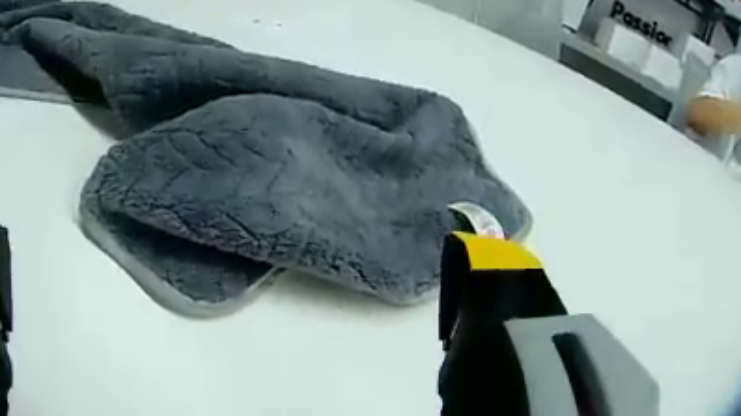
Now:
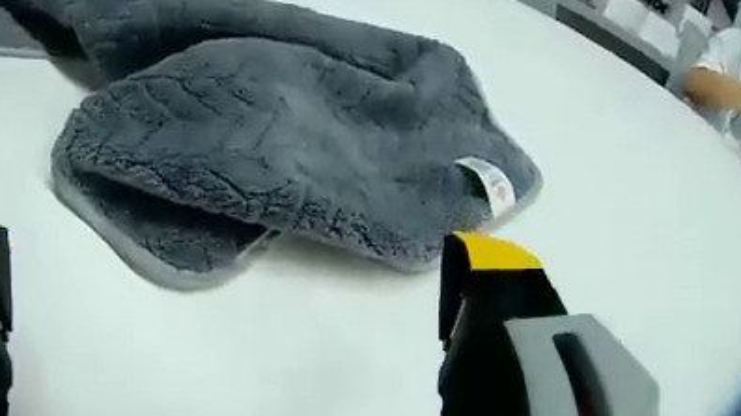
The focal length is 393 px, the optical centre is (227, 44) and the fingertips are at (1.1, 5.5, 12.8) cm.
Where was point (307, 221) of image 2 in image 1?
[309, 258]
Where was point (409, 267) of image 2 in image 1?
[400, 301]
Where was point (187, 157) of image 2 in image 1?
[205, 202]
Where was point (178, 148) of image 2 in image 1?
[196, 194]
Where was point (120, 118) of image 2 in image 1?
[145, 166]
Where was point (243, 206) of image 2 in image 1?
[254, 246]
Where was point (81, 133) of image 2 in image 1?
[109, 178]
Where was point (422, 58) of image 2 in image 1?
[421, 110]
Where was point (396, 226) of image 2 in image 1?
[390, 265]
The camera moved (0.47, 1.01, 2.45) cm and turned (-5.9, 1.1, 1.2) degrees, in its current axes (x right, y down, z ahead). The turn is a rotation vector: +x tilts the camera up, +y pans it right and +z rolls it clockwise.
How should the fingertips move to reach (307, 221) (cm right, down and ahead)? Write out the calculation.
In image 1: (309, 258)
Lens distortion: too large to triangulate
Depth ≈ 15.8 cm
Right of the camera ≈ 3.5 cm
Down from the camera ≈ 7.8 cm
Offset = (right, down, depth) - fingertips = (3.5, 7.8, 15.8) - (1.1, 5.5, 12.8) = (2.4, 2.3, 3.0) cm
If I closed now, would that point be between the fingertips? no
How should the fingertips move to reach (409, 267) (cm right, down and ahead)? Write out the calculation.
In image 1: (400, 301)
Lens distortion: too large to triangulate
Depth ≈ 15.3 cm
Right of the camera ≈ 8.8 cm
Down from the camera ≈ 10.8 cm
Offset = (right, down, depth) - fingertips = (8.8, 10.8, 15.3) - (1.1, 5.5, 12.8) = (7.7, 5.3, 2.5) cm
If I closed now, would that point be between the fingertips? no
